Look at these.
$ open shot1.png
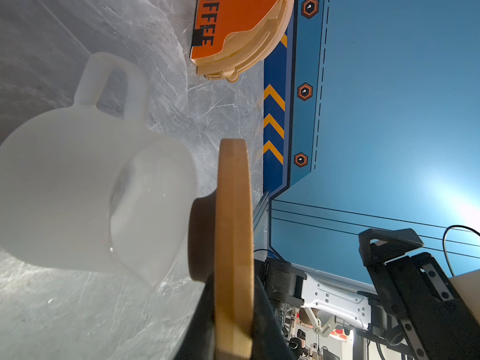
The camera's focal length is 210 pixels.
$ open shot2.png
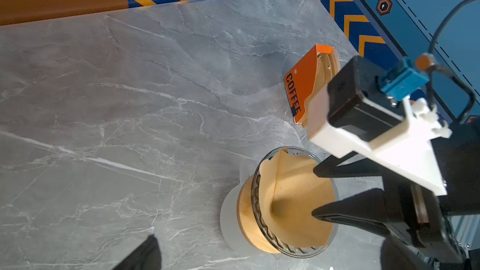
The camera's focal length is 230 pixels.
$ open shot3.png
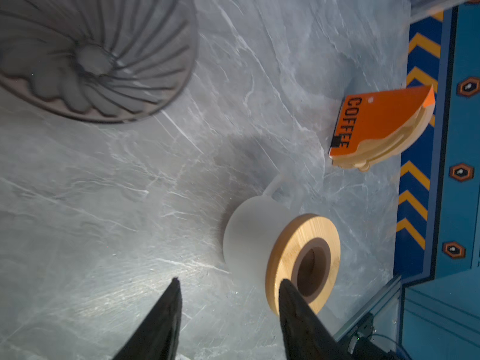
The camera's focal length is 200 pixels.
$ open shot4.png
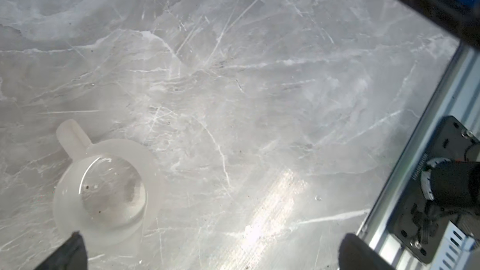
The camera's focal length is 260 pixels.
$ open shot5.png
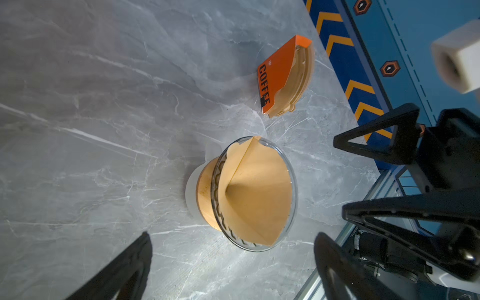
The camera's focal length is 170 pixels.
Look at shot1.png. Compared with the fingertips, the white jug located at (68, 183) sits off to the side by 8 centimeters left.
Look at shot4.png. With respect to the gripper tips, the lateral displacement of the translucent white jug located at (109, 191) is 12 centimeters left.
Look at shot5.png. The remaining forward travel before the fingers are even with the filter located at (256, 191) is 11 centimeters.
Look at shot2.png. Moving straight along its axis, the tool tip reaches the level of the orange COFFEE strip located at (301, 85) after 39 centimeters.
